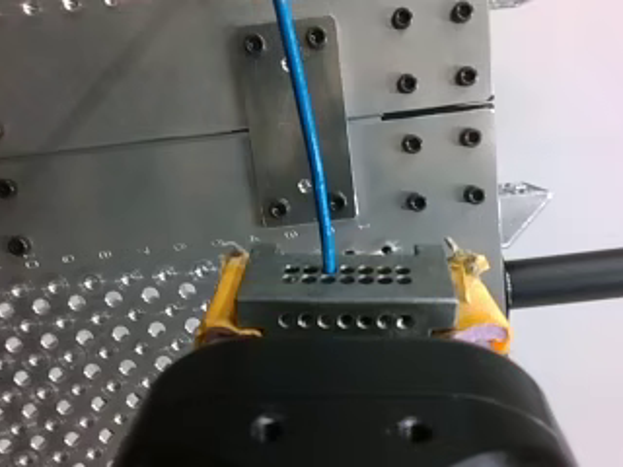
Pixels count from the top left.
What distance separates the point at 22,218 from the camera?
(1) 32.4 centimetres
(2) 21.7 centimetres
(1)
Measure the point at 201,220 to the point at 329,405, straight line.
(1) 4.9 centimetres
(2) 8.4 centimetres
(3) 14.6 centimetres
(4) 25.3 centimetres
(4)
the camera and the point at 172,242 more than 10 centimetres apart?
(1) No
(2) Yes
(2)
